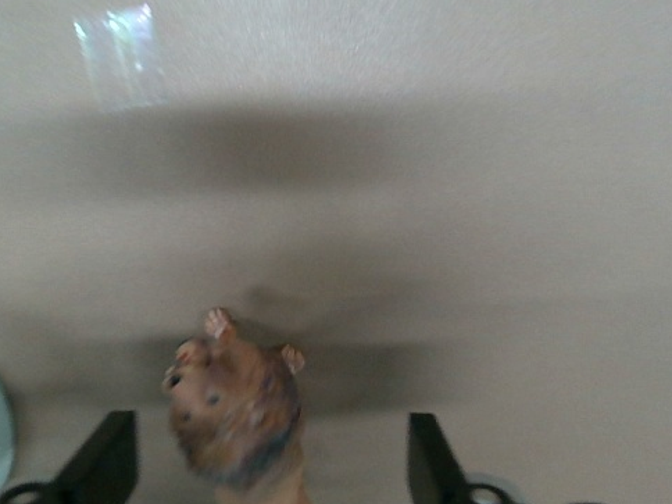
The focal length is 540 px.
Prompt: Give the depth of the lion statue at (236,422) relative to the camera.
[a] 0.067 meters [b] 0.130 meters
Response: [b] 0.130 meters

Prompt: Give the depth of point (650,145) relative to the camera.
[a] 0.095 meters [b] 0.192 meters [c] 0.047 meters [d] 0.023 meters
Response: [b] 0.192 meters

Prompt: Give the depth of point (490,436) relative to the camera.
[a] 0.154 meters [b] 0.105 meters [c] 0.225 meters
Response: [c] 0.225 meters

Prompt: Give the depth of point (325,314) relative to the camera.
[a] 0.201 meters [b] 0.142 meters
Response: [a] 0.201 meters

Prompt: Give the depth of point (629,300) relative to the camera.
[a] 0.839 meters [b] 0.211 meters [c] 0.106 meters [d] 0.421 meters
Response: [b] 0.211 meters

Prompt: Give the depth of point (524,206) relative to the camera.
[a] 0.195 meters [b] 0.130 meters
Response: [a] 0.195 meters

Prompt: Tell me the distance between the camera and point (300,17).
[a] 0.078 meters [b] 0.167 meters [c] 0.114 meters
Response: [b] 0.167 meters

Prompt: Less than 0.1 meters between the lens and point (599,396)?
[a] No [b] Yes
Response: [a] No

